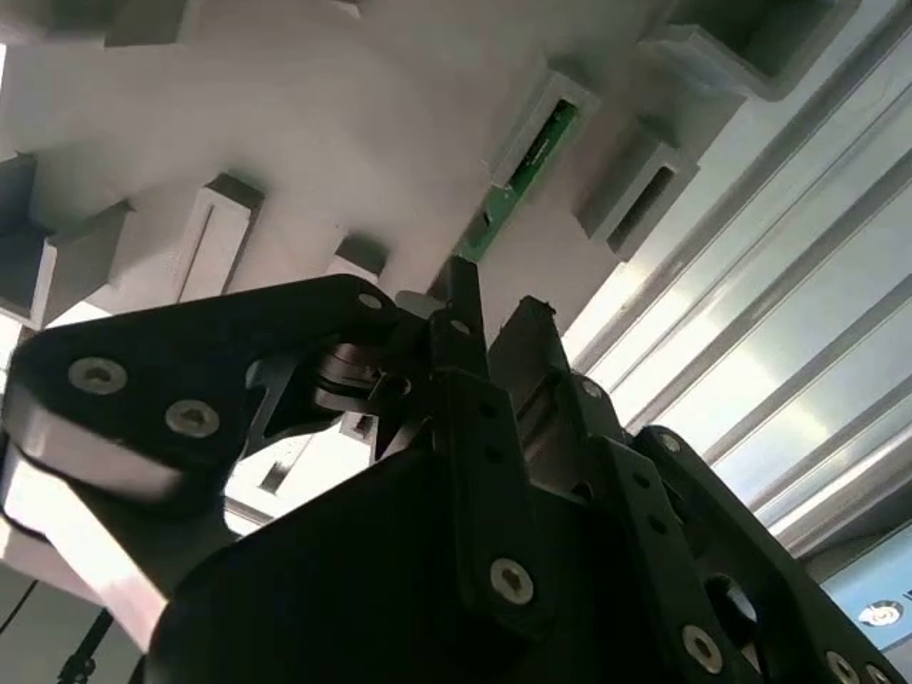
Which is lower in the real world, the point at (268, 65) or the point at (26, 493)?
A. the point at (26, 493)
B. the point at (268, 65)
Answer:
B
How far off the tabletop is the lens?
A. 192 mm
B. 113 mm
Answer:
A
